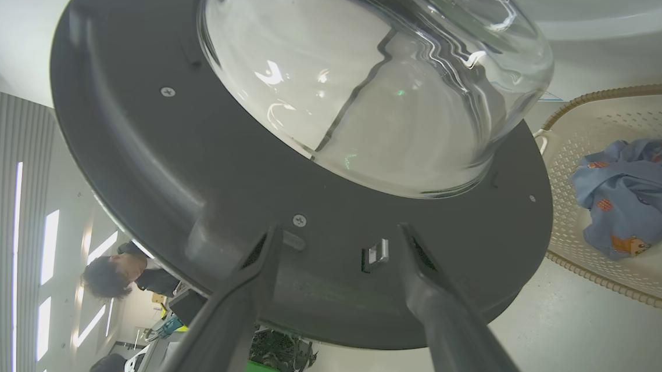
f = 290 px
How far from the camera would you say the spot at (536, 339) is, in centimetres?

44.7 centimetres.

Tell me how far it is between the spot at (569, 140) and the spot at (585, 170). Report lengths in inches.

3.8 inches.

